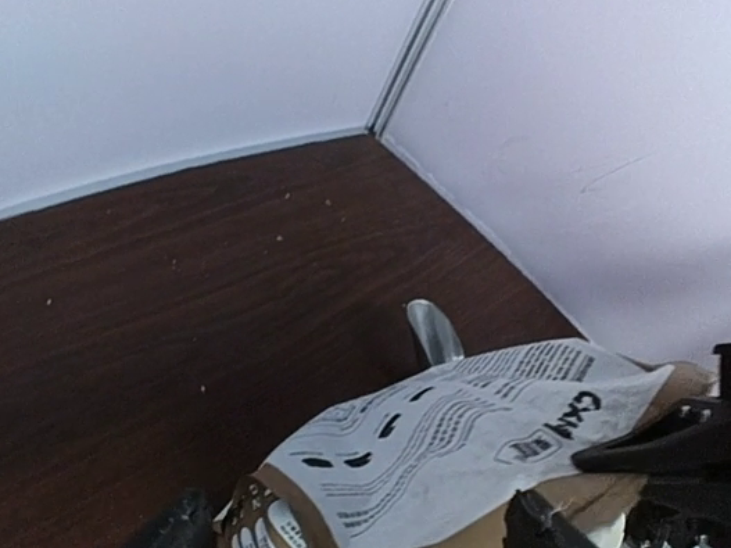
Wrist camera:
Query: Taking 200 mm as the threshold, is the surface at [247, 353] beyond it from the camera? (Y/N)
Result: Y
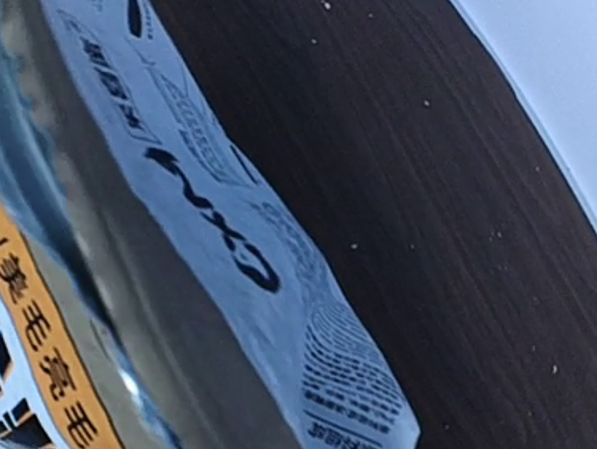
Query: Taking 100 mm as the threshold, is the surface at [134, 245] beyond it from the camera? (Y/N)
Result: N
